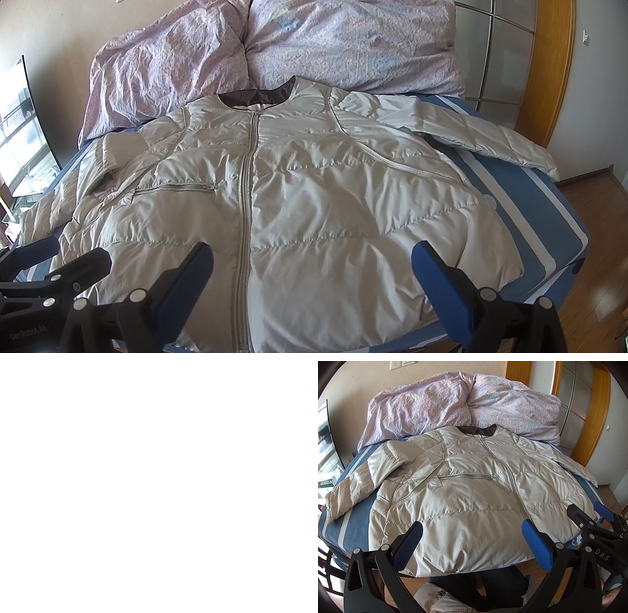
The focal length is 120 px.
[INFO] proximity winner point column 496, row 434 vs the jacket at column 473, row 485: The jacket at column 473, row 485.
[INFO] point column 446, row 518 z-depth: 6.7 in.
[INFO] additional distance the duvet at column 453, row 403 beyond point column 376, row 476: 7.7 in.
